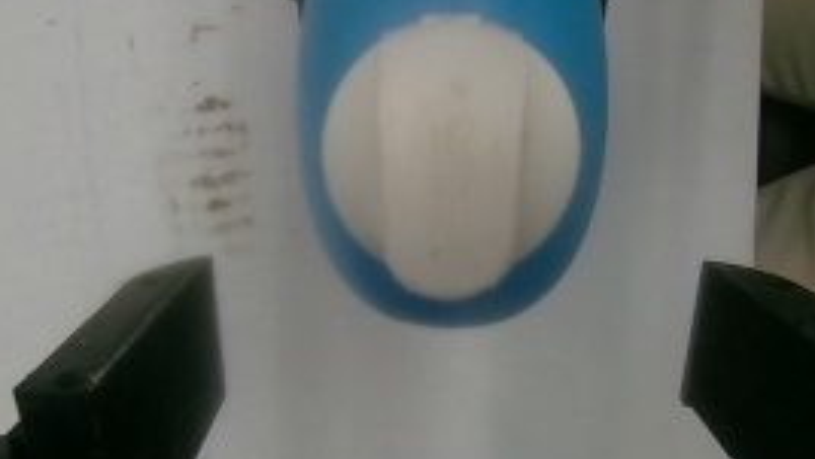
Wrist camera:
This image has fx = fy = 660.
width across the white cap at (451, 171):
32 mm.
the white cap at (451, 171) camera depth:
77 mm.
